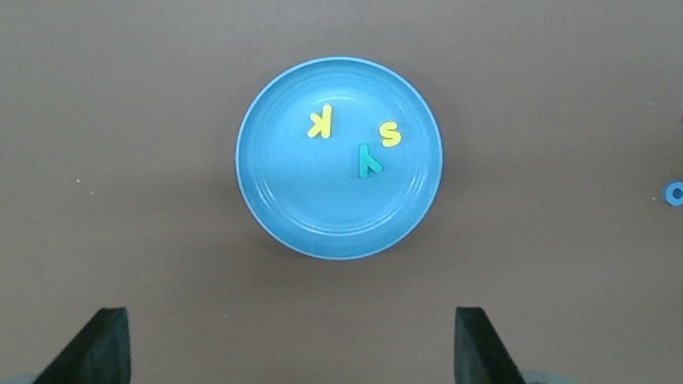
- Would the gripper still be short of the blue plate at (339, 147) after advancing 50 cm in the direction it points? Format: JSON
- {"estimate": false}
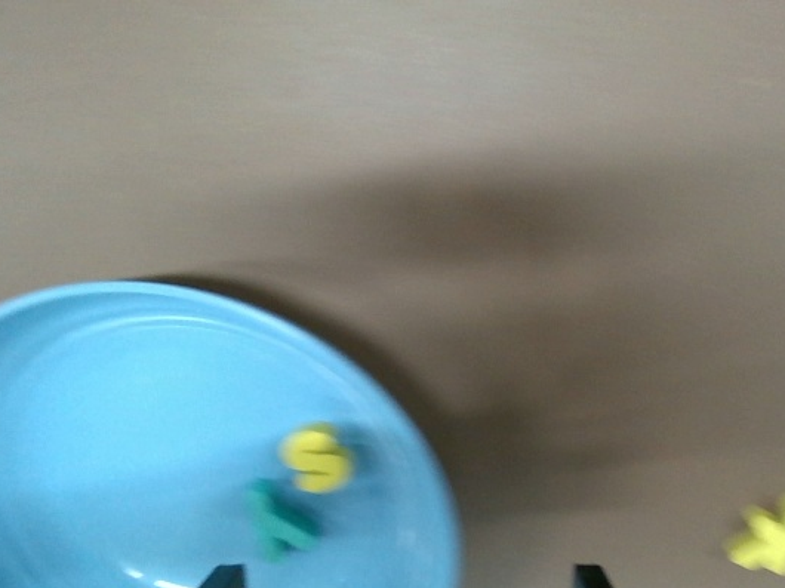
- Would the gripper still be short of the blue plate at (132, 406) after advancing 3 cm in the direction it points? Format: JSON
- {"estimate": true}
